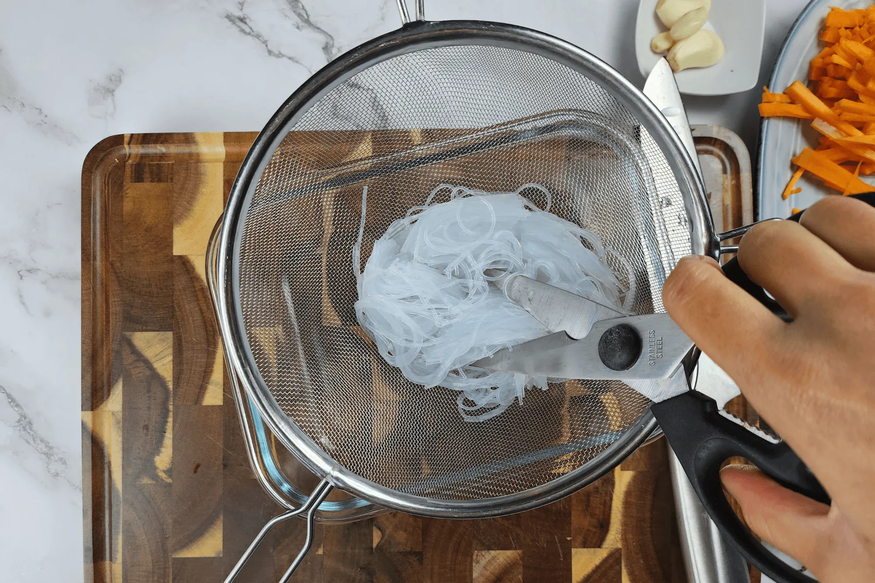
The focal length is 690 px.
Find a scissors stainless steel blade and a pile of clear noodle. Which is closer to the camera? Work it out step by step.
Scissors stainless steel blade: pixel (587, 337), depth ≈ 24.1 cm
Pile of clear noodle: pixel (457, 291), depth ≈ 32.8 cm
Comparison: 24.1 < 32.8
Closer: scissors stainless steel blade
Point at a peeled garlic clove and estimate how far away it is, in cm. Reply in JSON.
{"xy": [695, 51], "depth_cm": 34.6}
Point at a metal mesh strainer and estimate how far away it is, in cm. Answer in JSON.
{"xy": [402, 158], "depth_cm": 33.5}
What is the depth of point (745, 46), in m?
0.354
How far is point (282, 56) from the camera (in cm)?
38.8
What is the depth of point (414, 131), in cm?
33.4
